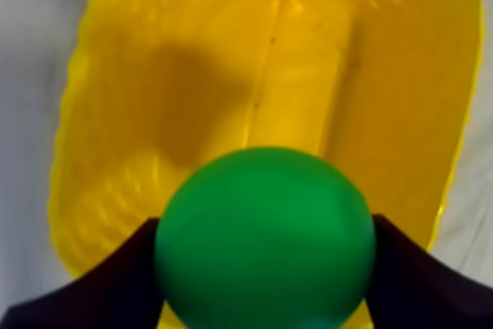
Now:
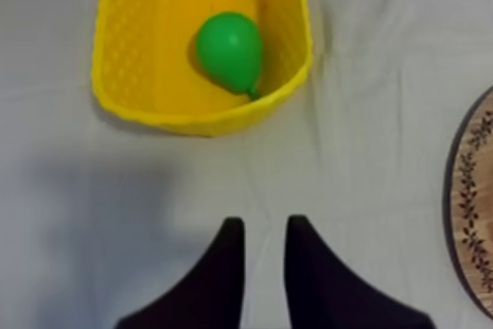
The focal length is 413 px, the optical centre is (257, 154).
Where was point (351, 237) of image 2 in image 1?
out of view
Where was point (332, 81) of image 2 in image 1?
hidden
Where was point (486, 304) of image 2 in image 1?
out of view
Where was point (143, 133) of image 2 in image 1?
hidden
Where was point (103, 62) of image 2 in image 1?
[68, 169]
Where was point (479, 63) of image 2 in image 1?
out of view
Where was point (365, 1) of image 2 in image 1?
[488, 99]
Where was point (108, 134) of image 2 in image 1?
hidden
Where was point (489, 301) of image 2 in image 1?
out of view
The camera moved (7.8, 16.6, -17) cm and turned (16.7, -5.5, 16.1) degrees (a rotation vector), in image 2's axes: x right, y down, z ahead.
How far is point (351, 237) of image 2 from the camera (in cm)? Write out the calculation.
In image 1: out of view, so can't triangulate
Depth: about 41.5 cm
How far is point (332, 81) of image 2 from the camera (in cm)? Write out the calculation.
In image 1: hidden, so can't triangulate
Depth: about 44.1 cm
